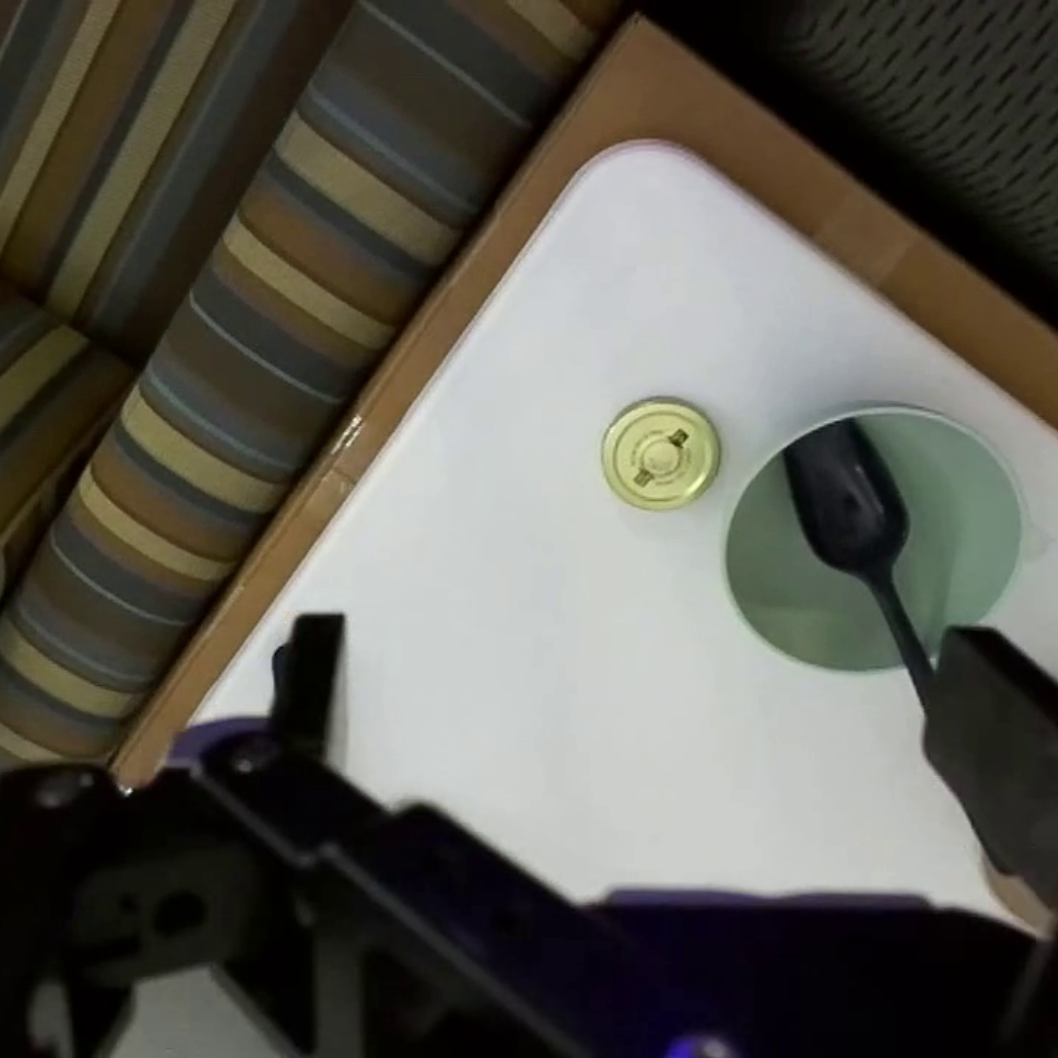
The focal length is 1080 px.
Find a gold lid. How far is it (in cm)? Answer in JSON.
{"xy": [660, 438], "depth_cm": 62.1}
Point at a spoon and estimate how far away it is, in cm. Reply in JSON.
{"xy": [850, 509], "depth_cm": 58.4}
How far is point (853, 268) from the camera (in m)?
0.616
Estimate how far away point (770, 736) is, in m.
0.695
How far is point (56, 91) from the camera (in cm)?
83.0
